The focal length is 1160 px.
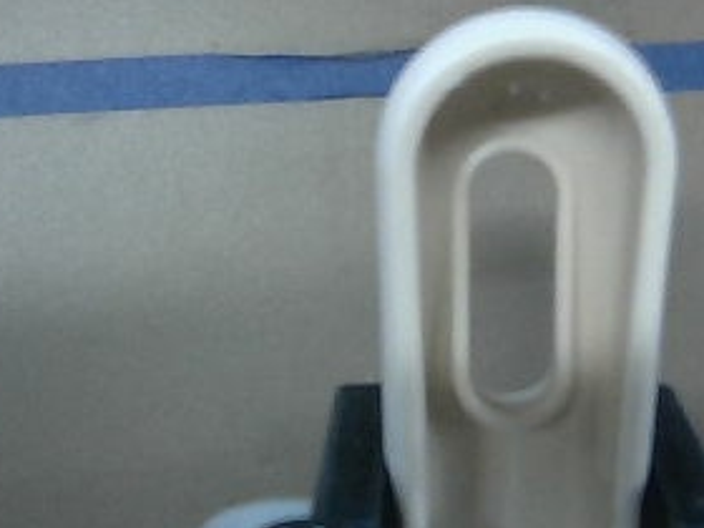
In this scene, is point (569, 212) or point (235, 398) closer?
point (569, 212)

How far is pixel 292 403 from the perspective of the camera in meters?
0.227

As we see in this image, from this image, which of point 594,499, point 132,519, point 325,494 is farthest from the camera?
point 132,519

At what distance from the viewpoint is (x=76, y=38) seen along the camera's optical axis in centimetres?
22.9

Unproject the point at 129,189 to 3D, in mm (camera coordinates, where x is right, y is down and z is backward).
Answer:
(-43, -15, -228)

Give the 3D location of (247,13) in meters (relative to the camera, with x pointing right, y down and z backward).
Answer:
(-0.021, -0.050, -0.229)

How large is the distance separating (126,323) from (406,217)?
11.0cm

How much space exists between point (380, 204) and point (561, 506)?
5.4 cm

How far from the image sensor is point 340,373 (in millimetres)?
228

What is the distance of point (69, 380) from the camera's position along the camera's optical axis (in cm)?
22.7

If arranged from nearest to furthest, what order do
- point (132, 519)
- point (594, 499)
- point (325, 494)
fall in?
point (325, 494) → point (594, 499) → point (132, 519)

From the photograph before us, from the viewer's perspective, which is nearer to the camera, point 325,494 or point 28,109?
point 325,494

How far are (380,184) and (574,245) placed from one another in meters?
0.035

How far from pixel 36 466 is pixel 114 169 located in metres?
0.058

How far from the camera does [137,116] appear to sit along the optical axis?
0.229m

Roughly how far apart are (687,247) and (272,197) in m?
0.082

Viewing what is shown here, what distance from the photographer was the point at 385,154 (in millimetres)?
129

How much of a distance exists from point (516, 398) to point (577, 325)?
0.054 feet

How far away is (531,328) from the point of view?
224 mm

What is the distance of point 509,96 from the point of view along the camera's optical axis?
5.39 inches

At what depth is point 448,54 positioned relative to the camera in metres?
0.125

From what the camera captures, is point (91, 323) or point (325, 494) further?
point (91, 323)

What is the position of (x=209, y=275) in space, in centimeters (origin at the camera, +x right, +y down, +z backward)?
(-2.7, 0.2, -22.8)
